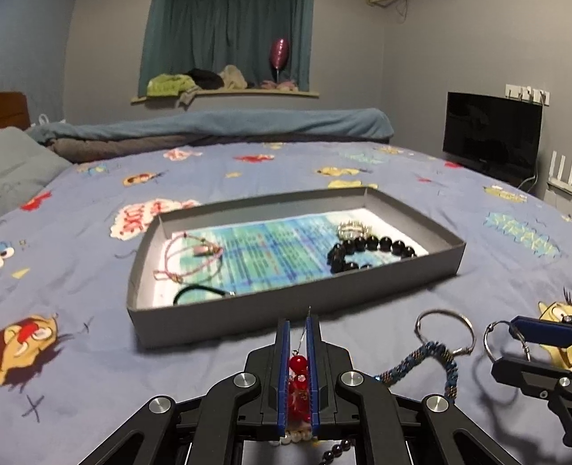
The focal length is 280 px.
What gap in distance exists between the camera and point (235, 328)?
174mm

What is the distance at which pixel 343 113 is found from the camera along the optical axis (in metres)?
1.277

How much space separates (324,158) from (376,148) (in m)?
0.425

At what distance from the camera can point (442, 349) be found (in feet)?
0.483

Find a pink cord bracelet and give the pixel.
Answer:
(183, 258)

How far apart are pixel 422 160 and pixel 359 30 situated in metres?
2.056

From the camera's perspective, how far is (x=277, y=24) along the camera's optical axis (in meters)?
2.320

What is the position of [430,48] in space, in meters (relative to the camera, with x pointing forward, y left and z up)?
(1.643, -1.138, 1.543)

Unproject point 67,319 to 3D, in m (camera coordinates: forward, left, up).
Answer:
(0.177, 0.194, -0.070)

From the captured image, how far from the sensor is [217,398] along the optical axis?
0.068m

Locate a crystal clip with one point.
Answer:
(353,230)

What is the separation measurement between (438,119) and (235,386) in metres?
2.266

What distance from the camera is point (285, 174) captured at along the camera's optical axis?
609mm

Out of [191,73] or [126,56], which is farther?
[191,73]

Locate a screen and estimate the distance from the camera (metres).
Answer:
(494, 135), 1.191 metres

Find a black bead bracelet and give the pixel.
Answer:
(371, 245)

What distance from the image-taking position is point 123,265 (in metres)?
0.257

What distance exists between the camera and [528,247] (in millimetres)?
293

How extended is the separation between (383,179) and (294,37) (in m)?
2.395

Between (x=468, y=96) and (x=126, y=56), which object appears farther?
(x=126, y=56)

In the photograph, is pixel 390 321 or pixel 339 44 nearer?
pixel 390 321
